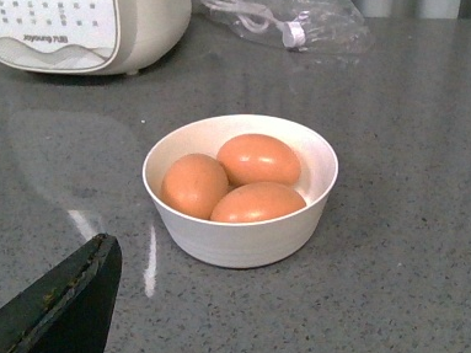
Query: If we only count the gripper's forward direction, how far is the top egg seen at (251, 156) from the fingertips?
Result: Approx. 19.8 cm.
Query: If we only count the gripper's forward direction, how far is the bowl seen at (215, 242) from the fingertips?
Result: Approx. 12.6 cm.
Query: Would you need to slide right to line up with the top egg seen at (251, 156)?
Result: no
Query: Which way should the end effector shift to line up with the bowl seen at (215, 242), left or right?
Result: Hmm, left.
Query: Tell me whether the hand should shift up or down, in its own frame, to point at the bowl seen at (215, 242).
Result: For pointing at the bowl seen at (215, 242), the required vertical shift in the end effector's frame is down.
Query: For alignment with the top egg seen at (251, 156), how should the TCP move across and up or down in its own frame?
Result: You'd move 2.1 cm to the left and 10.3 cm down.
